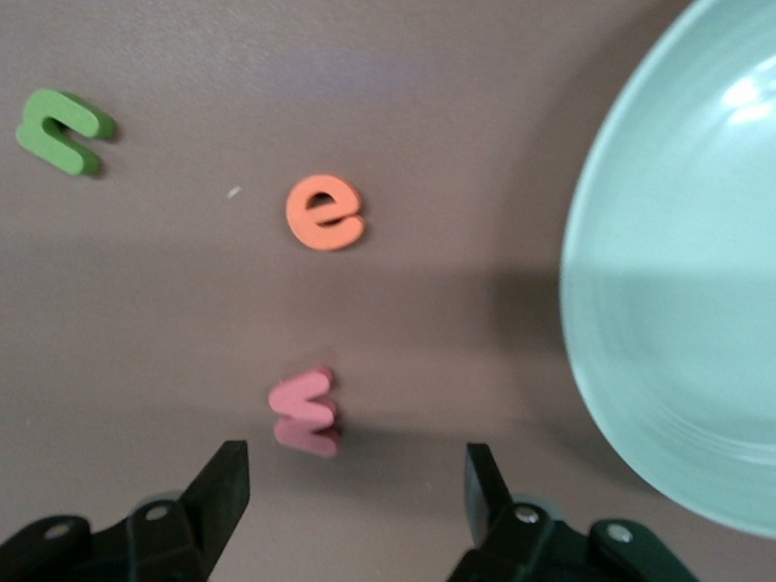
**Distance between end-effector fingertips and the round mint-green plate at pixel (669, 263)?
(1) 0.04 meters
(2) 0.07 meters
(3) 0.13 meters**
3

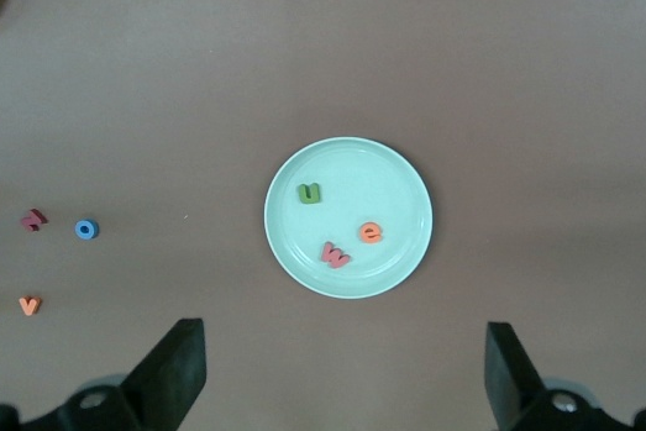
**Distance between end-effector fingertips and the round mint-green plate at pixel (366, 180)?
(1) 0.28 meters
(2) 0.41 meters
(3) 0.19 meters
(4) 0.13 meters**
2

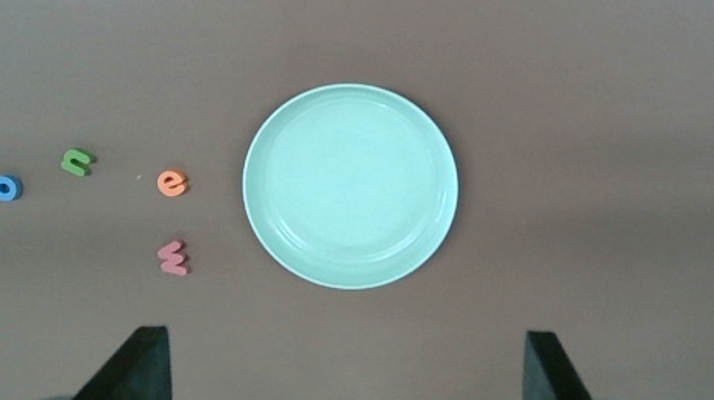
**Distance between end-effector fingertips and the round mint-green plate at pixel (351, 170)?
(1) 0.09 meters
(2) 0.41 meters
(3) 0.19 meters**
2

